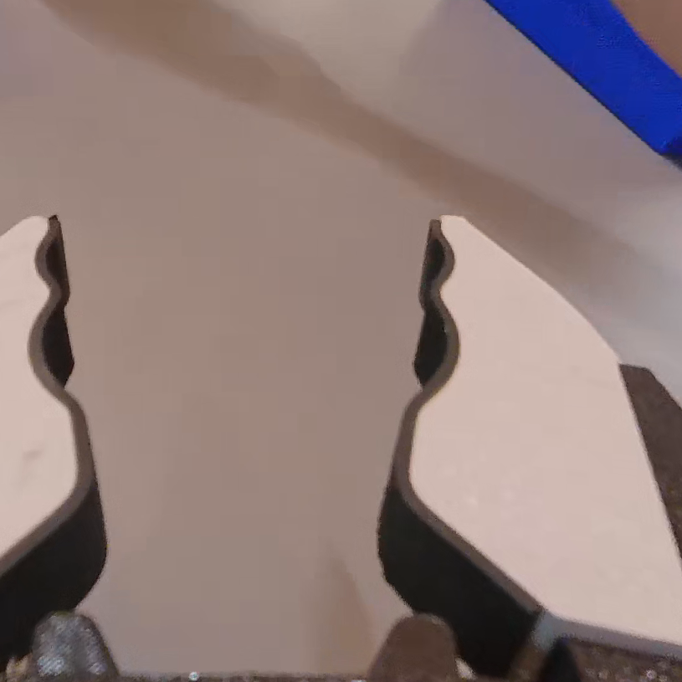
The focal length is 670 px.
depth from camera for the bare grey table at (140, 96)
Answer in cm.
About 32.0 cm from the camera.
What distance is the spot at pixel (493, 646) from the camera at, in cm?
It's 7.3 cm away.
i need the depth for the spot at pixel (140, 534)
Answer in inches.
Roughly 7.7 in from the viewpoint.
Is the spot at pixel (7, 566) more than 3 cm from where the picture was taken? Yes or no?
yes
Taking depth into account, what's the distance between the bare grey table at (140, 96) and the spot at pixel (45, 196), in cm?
Looks like 9.5 cm.
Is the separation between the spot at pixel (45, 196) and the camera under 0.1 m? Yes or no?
no
